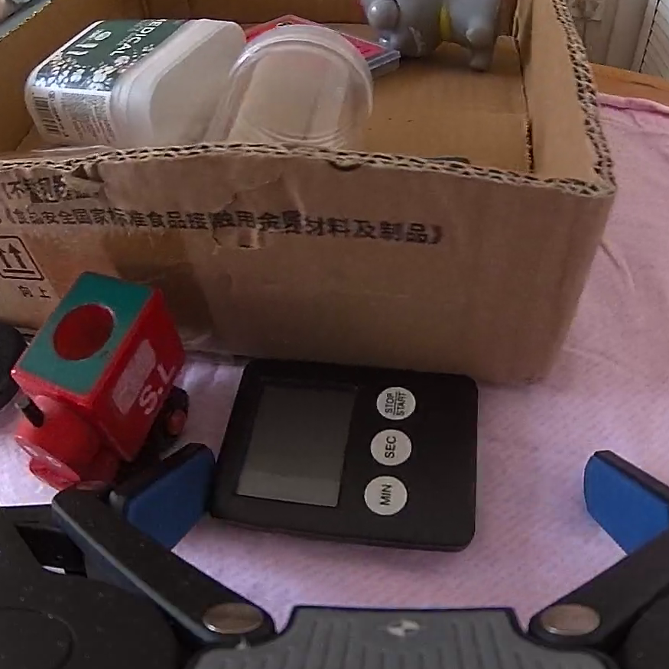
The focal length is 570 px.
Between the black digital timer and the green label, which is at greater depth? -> the green label
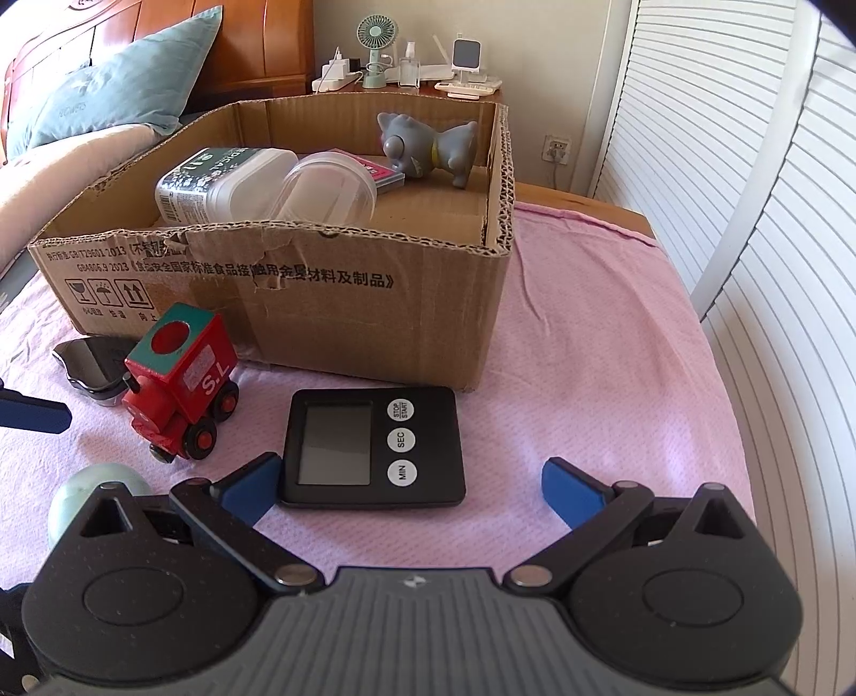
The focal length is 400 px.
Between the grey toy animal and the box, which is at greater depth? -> the grey toy animal
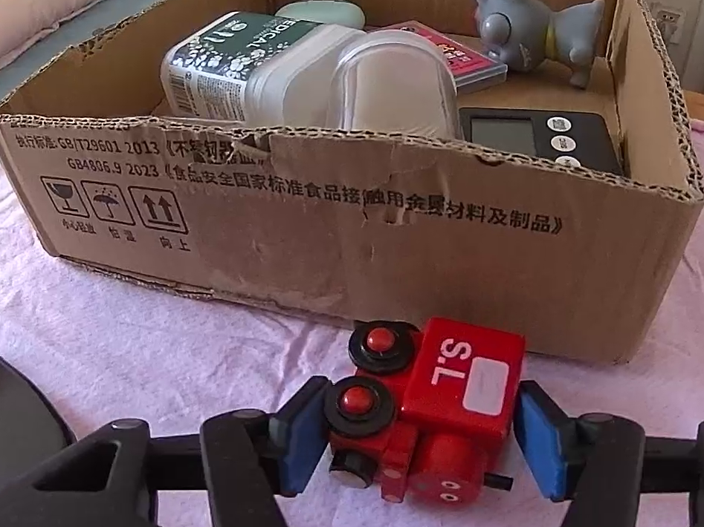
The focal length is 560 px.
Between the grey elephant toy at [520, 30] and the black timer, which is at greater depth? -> the grey elephant toy
